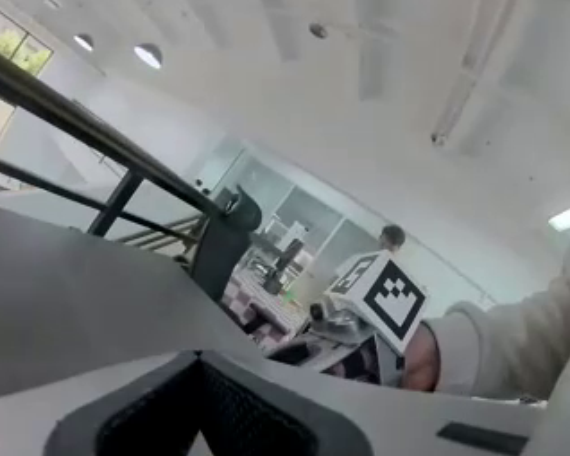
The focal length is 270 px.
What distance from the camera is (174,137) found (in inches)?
180.10

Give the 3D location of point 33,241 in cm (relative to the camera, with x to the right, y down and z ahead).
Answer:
(-48.2, 3.3, 37.7)

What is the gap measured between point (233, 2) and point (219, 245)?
3.954 meters

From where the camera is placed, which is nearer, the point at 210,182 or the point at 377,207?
the point at 377,207

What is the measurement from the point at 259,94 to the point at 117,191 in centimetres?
393.6

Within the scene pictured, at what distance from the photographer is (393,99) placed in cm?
350.2

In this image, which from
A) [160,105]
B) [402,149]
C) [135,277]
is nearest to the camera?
[135,277]

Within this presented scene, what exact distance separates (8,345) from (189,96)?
522.3cm

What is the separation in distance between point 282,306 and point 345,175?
2.355m

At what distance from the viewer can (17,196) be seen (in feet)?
4.807

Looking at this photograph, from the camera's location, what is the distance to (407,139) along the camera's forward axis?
3564mm

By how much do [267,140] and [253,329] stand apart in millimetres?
3144

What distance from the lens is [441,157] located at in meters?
3.436

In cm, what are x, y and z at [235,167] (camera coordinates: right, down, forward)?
(-95.6, -121.5, 530.9)

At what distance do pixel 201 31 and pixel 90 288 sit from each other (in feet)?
17.324

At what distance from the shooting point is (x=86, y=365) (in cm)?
27.8

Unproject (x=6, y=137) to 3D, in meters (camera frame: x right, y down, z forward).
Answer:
(-5.974, -2.049, 3.687)

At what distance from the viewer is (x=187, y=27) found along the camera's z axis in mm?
4096

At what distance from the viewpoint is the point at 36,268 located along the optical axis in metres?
0.334

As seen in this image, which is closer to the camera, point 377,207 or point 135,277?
point 135,277

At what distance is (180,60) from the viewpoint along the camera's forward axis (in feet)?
15.409

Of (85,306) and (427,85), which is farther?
(427,85)

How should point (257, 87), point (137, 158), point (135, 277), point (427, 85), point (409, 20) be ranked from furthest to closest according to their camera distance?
point (257, 87) → point (427, 85) → point (409, 20) → point (137, 158) → point (135, 277)
